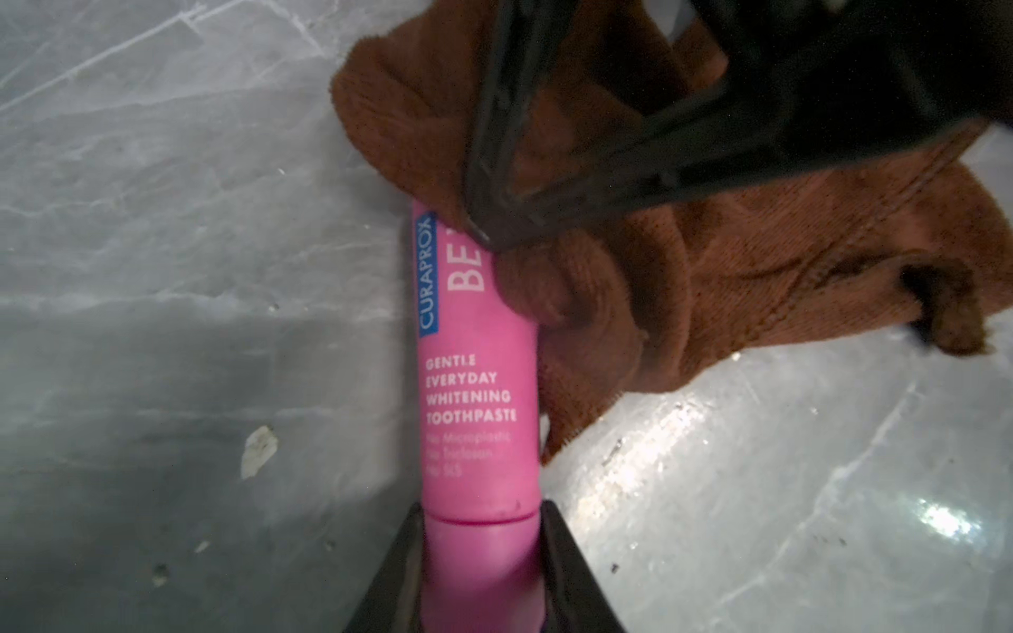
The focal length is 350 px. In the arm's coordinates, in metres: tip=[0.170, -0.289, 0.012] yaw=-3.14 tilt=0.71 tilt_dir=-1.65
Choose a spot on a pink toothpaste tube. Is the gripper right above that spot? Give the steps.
Pink toothpaste tube: pixel (475, 384)
Going straight down, the gripper lands at: (493, 517)
Gap right in the image ≈ -0.006 m
Gap up in the image ≈ 0.032 m
Image right, in the arm's axes = (cos(yaw), sin(yaw)) = (cos(-3.14), sin(-3.14)) = (-1.000, -0.002)
Image up, in the arm's axes = (-sin(yaw), cos(yaw)) = (0.002, -1.000)
Move = gap right × image right + gap up × image up = -0.006 × (-1.000, -0.002) + 0.032 × (0.002, -1.000) = (0.006, -0.032) m
Target = tip + move = (0.170, -0.289) + (0.006, -0.032) = (0.176, -0.321) m
Distance to move = √(0.006² + (-0.032)²) = 0.033 m
Lined up (within 0.02 m)? 0.033 ≥ 0.02, so no
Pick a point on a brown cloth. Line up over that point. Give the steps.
Brown cloth: pixel (712, 273)
Going straight down, the gripper lands at: (493, 517)
Gap right in the image ≈ 0.067 m
Gap up in the image ≈ 0.065 m
Image right, in the arm's axes = (cos(yaw), sin(yaw)) = (cos(-3.14), sin(-3.14)) = (-1.000, -0.002)
Image up, in the arm's axes = (-sin(yaw), cos(yaw)) = (0.002, -1.000)
Move = gap right × image right + gap up × image up = 0.067 × (-1.000, -0.002) + 0.065 × (0.002, -1.000) = (-0.067, -0.065) m
Target = tip + move = (0.170, -0.289) + (-0.067, -0.065) = (0.103, -0.354) m
Distance to move = √((-0.067)² + (-0.065)²) = 0.093 m
Already lined up (within 0.02 m)? 0.093 ≥ 0.02, so no
